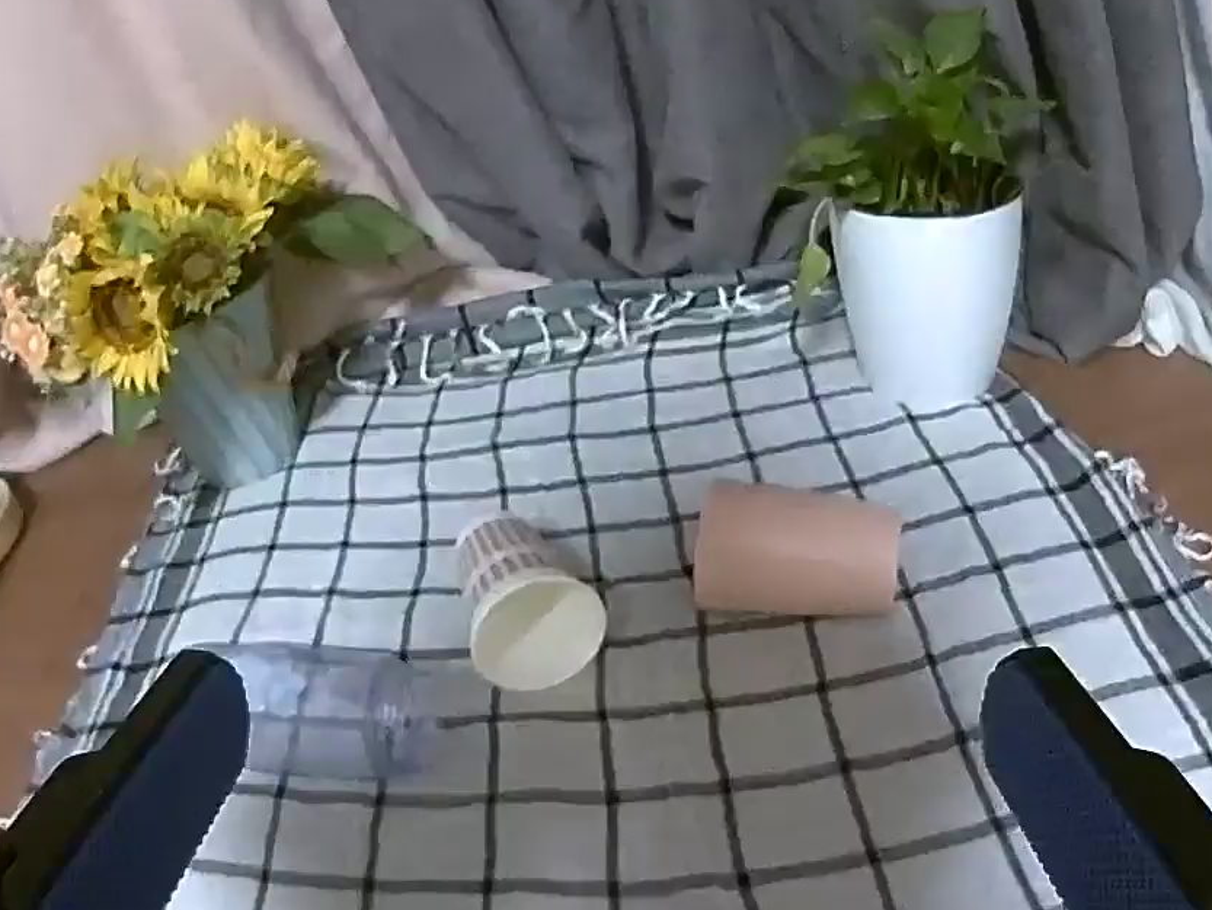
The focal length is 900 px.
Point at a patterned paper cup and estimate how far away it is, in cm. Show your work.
Pixel: (539, 623)
Edge pixels: (471, 608), (594, 590)
Size in pixels = sqrt((594 - 471)^2 + (608 - 590)^2) = 124 px
Real size ≈ 6.4 cm
Depth = focal length * real size / size in pixels = 900 * 6.4 / 124 = 46.5 cm
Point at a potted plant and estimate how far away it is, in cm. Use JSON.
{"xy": [918, 176], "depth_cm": 56.9}
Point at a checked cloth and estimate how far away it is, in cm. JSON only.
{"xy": [716, 887], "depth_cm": 35.2}
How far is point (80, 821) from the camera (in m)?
0.070
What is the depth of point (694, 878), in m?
0.358
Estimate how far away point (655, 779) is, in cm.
41.0
